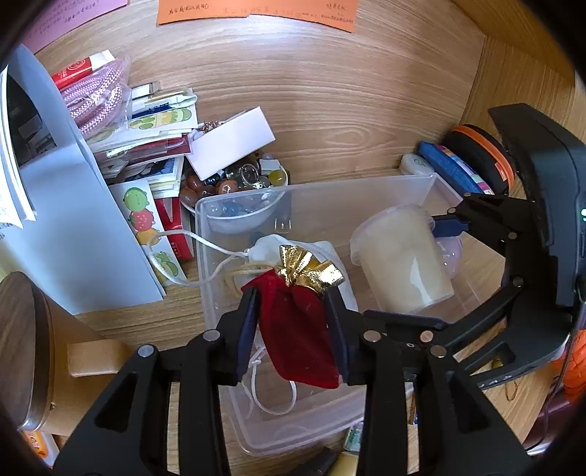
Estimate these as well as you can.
Input: How much is the distance from the surface at <198, 323> to the surface at <147, 298>? No need to be exact. Tell me briefly.
Output: 55 millimeters
Input: How much is the distance from the surface at <353, 334> to the surface at <284, 144>? No need to be exact. Tell me briefly.
Output: 239 millimeters
Input: How much is the distance from the surface at <375, 152> to the surface at <373, 160>? No need to be exact. Tell me briefly.
Output: 15 millimeters
Input: Which is farther from the spot the photo was taken from, the surface at <284, 144> or the surface at <198, 323>? Answer in a sentence.
Output: I'd go with the surface at <284, 144>.
Input: What's the depth to the surface at <286, 63>? No need to be exact. Tell me briefly.
Output: Depth: 186 millimeters.
Input: please estimate depth for the surface at <375, 152>
No need to be exact. Tell me briefly.
Output: 328 millimeters or so.
